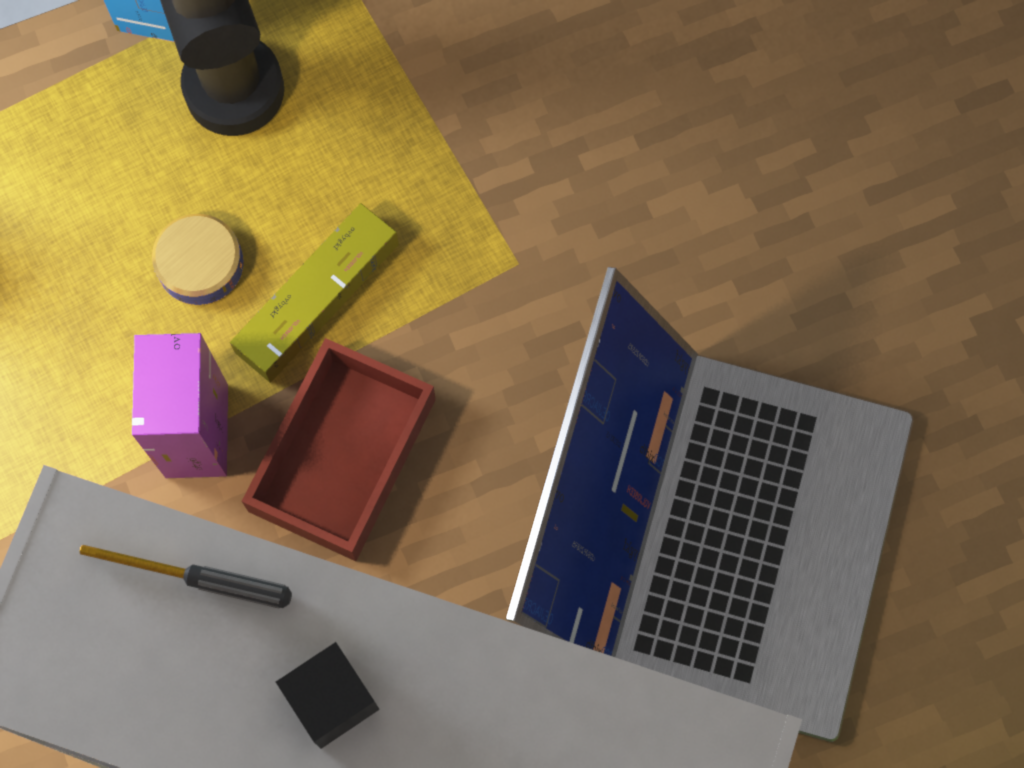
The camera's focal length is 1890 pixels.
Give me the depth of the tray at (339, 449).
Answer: Roughly 180 cm.
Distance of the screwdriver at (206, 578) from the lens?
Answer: The camera is 110 cm from the screwdriver at (206, 578).
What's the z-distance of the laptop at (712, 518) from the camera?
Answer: Approximately 177 cm.
